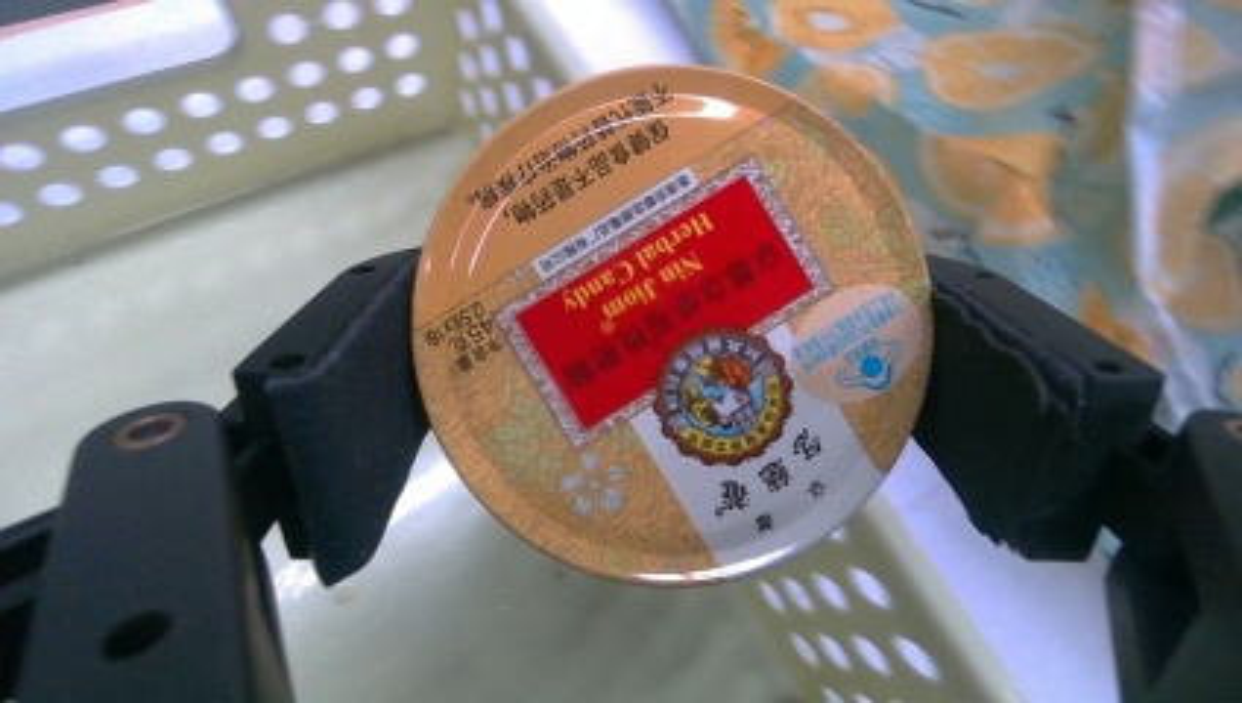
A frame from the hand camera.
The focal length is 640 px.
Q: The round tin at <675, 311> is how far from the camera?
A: 0.078 m.
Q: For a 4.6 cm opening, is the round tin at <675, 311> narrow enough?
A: No.
